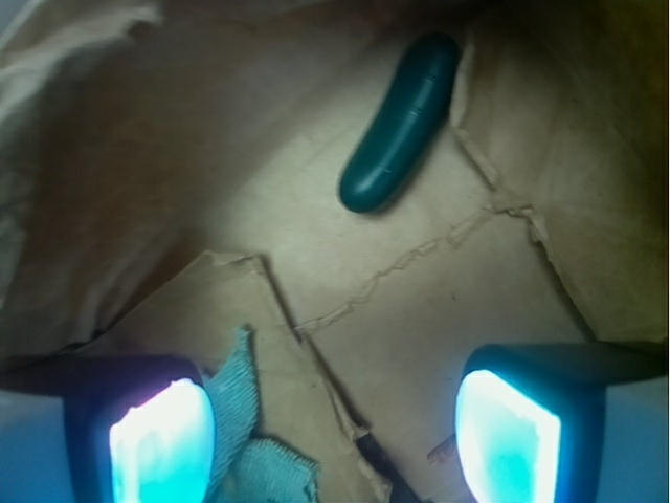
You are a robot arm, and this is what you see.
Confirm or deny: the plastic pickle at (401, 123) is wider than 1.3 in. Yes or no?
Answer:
no
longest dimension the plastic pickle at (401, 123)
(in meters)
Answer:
0.072 m
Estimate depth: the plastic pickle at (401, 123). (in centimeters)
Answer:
12.5 cm
